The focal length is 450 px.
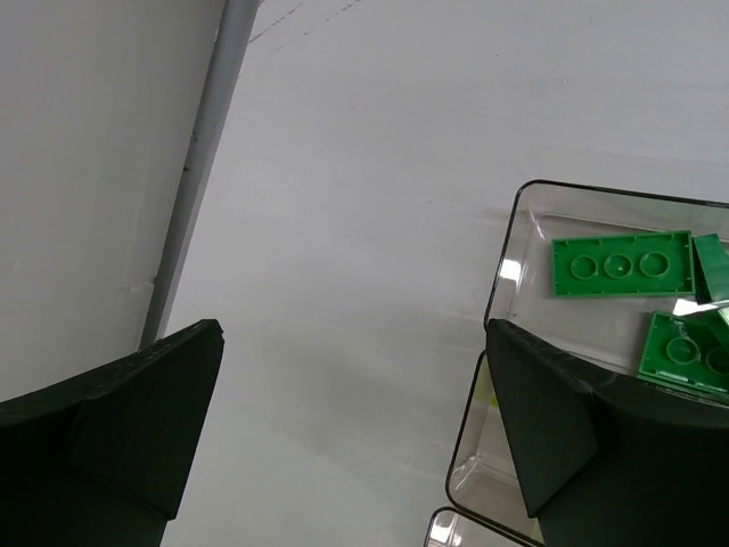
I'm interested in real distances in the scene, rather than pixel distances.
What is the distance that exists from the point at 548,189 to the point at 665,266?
6.8 cm

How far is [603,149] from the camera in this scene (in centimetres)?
24.4

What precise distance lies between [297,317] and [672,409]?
272mm

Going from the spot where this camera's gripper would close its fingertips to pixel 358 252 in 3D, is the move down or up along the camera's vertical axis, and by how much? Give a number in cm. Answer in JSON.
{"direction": "up", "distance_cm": 3.5}

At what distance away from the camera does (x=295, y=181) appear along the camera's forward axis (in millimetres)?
340

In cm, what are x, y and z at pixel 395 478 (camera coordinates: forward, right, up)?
(27.8, 1.8, -12.4)

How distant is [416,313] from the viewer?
284 millimetres

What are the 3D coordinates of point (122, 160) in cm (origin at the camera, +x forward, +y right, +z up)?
(42.0, -23.3, 11.4)

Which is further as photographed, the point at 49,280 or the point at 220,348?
the point at 49,280

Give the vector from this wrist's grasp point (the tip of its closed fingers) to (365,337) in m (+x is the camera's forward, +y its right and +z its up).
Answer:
(0.149, 0.004, -0.023)

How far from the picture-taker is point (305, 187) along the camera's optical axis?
0.335m

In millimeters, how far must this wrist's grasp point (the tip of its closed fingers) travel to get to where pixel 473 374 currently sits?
139

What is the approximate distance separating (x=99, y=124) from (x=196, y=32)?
0.152 meters

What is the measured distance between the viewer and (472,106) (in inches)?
11.10

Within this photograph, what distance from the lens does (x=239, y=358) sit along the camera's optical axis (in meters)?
0.346

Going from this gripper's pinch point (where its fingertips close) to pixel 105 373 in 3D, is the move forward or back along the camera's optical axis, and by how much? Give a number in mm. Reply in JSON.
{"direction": "back", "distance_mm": 52}

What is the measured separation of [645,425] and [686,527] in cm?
1.4

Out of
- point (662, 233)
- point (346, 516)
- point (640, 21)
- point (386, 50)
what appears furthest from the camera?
point (386, 50)

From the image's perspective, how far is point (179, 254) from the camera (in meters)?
0.473

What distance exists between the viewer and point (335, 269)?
12.40 inches

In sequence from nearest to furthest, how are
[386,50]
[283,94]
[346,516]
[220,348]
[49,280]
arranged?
[220,348] < [346,516] < [386,50] < [283,94] < [49,280]

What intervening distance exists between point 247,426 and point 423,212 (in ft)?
0.671

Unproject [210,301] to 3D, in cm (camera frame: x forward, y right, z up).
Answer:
(36.8, -13.0, -1.8)

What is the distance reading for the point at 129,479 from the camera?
9.5 cm

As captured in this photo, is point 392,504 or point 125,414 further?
point 392,504

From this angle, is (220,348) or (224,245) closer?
(220,348)

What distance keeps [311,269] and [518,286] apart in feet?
0.476
